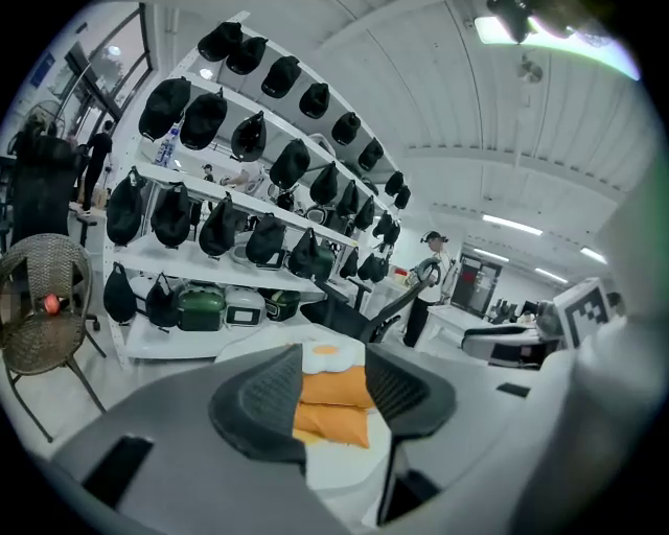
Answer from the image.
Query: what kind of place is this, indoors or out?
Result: indoors, a white workshop or office-like space
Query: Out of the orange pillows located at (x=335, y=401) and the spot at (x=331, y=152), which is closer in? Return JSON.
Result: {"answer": "orange pillows located at (x=335, y=401)"}
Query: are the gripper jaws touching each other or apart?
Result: apart
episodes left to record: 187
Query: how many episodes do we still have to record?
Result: 187 episodes
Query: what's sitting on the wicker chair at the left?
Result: a small reddish-orange round object
